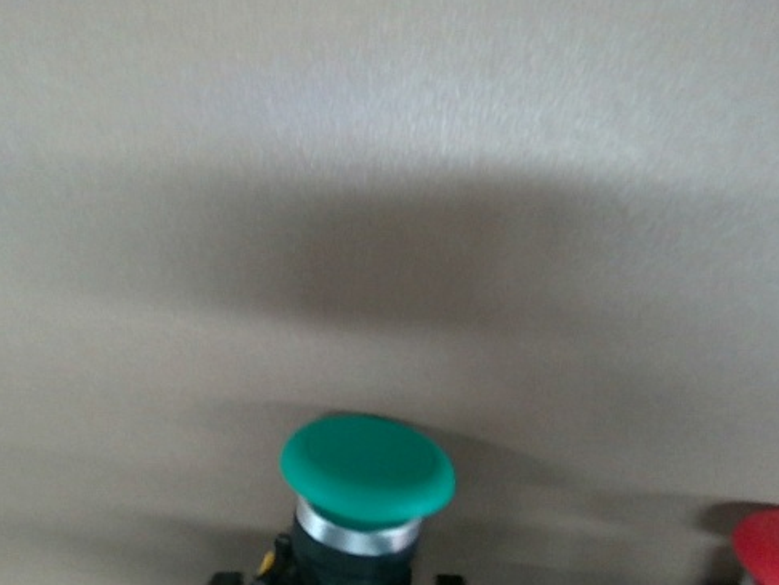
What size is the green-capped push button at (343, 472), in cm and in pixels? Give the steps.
Physical size ≈ 3.7 cm
Edges: (282, 472), (452, 472)
Size in the image = 452 − 282 = 170 px
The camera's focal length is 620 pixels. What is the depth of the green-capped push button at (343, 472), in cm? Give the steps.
Distance = focal length × physical size / size in the image = 620 × 3.7 / 170 = 13.5 cm
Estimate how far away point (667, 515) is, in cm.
15.2
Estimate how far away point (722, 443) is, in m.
0.145
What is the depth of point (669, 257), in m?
0.135
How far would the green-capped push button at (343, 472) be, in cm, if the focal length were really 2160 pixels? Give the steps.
Distance = focal length × physical size / size in the image = 2160 × 3.7 / 170 = 47.0 cm
